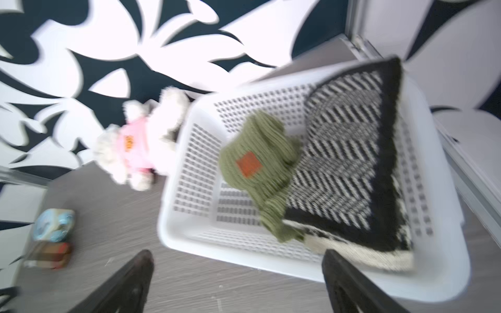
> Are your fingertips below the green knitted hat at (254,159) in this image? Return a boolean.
True.
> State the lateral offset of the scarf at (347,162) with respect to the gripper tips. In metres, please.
0.121m right, roughly.
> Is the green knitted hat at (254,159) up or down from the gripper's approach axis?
It's down in the gripper's frame.
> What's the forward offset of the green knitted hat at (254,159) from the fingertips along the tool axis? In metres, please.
0.199m.
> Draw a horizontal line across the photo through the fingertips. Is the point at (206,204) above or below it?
The point at (206,204) appears above the fingertips in the photo.
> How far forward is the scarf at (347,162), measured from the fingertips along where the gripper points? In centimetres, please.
12.3cm or so.
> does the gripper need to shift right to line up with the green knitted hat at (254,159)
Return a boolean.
True
